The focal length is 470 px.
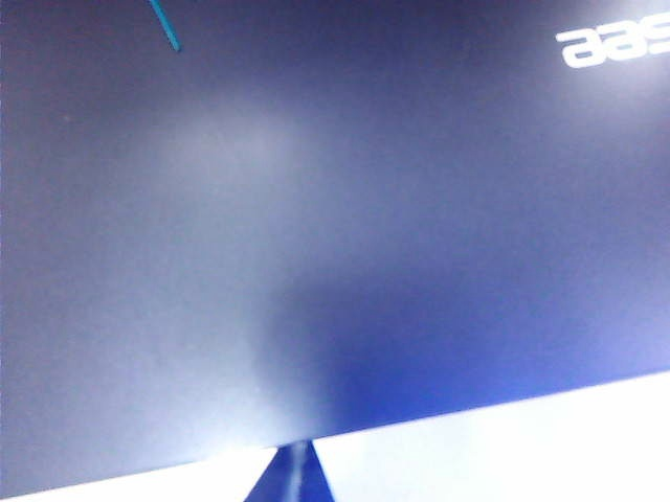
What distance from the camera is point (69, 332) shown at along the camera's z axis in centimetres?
10.8

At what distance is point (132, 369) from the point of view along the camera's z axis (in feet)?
0.344

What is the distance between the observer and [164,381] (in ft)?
0.341

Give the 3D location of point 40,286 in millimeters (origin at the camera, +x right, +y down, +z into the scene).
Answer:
(-71, 8, 111)

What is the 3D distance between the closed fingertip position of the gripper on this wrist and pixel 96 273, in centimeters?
6.1

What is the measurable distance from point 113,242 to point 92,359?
0.089 feet

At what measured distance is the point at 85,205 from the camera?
116mm

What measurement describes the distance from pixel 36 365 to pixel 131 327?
0.89 inches

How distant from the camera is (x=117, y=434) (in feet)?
0.332

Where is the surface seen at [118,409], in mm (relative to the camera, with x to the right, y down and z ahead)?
(-48, 34, 103)

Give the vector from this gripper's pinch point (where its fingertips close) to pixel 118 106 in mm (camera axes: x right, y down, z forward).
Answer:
(-49, -76, 28)

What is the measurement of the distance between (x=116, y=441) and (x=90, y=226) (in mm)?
50

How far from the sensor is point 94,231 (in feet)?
0.374

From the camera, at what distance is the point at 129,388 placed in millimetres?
104

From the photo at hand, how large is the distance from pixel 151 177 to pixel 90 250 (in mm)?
22

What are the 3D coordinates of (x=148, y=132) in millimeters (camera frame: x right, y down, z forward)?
(-50, -30, 121)

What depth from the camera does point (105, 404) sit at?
0.103m

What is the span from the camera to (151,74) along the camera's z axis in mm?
125

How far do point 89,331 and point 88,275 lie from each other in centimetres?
1.3
